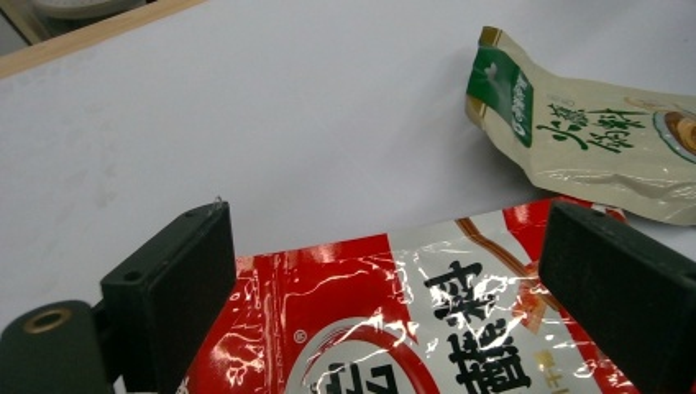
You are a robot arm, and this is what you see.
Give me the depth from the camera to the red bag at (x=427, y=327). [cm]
Around 15.1 cm.
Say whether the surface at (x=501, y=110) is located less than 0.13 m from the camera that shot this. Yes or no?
No.
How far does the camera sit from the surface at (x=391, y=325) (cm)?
Around 15.2 cm.
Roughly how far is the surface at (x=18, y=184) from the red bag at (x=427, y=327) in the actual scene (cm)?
Somewhere around 25.8 cm.
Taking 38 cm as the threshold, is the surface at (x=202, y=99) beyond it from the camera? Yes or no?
No.
